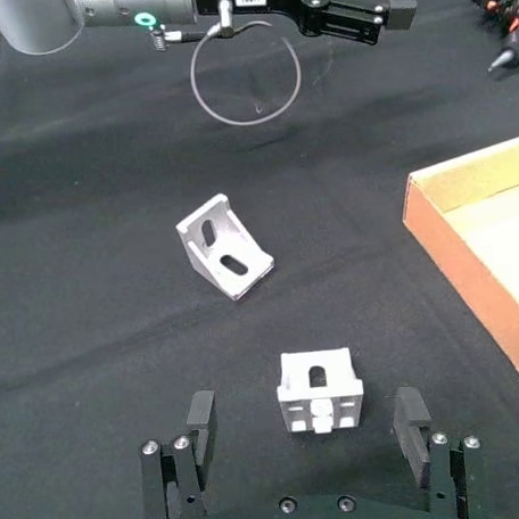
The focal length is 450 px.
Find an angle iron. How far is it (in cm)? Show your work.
Pixel: (320, 390)
Edges: (277, 396), (363, 387)
Size in pixels = sqrt((363 - 277)^2 + (396 - 387)^2) = 86 px
Physical size: about 3.5 cm
Distance from the camera = focal length * physical size / size in pixels = 450 * 3.5 / 86 = 18.3 cm
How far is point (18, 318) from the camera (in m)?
0.273
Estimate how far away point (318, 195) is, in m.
0.318
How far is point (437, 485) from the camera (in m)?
0.117
